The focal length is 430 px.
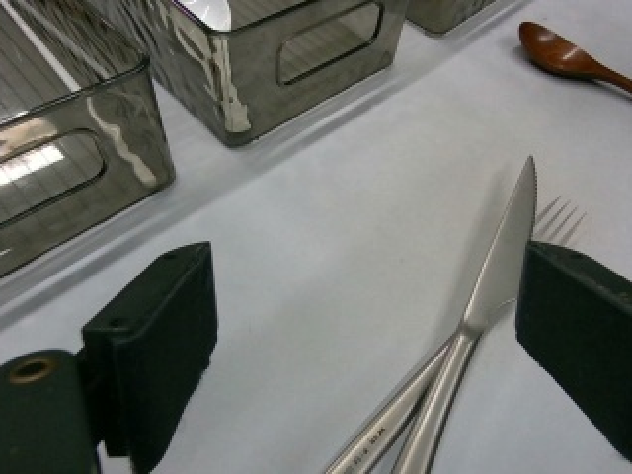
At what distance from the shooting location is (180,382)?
0.260 feet

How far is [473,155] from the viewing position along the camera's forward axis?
0.276m

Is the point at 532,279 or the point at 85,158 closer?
the point at 532,279

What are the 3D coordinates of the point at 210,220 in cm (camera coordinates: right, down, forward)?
(-5.7, -0.9, 23.5)

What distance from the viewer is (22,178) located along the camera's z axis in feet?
0.774

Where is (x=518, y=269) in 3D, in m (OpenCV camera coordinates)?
(0.103, 0.017, 0.213)

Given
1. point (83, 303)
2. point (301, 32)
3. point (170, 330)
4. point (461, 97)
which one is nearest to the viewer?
point (170, 330)

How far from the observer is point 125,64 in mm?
208

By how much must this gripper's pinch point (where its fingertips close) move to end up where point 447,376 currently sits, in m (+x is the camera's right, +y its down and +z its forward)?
(0.045, 0.055, 0.078)

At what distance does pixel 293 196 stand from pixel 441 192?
8.9cm

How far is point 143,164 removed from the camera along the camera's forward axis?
8.60 inches

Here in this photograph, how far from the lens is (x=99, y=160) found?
24.6 centimetres

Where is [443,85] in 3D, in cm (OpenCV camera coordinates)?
(9.4, -11.1, 31.2)

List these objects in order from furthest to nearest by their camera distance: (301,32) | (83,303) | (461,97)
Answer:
(461,97), (301,32), (83,303)

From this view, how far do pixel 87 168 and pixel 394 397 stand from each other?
20.2 centimetres

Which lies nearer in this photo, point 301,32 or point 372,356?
point 372,356

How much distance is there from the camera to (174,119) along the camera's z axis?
27.2 cm

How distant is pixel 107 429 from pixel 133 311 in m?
0.019

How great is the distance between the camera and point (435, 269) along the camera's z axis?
0.228m

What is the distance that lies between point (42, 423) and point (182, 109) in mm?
251

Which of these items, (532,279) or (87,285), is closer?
(532,279)

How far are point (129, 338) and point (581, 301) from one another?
7.8 cm

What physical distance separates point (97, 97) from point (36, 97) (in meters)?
0.132

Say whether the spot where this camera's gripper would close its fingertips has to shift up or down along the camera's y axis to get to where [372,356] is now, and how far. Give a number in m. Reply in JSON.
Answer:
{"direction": "down", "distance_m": 0.049}

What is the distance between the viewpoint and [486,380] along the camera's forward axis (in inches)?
7.80

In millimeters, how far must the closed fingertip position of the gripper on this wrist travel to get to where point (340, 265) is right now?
113

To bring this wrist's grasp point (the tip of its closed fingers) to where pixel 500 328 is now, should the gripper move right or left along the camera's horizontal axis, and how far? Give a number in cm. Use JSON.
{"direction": "right", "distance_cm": 7.9}
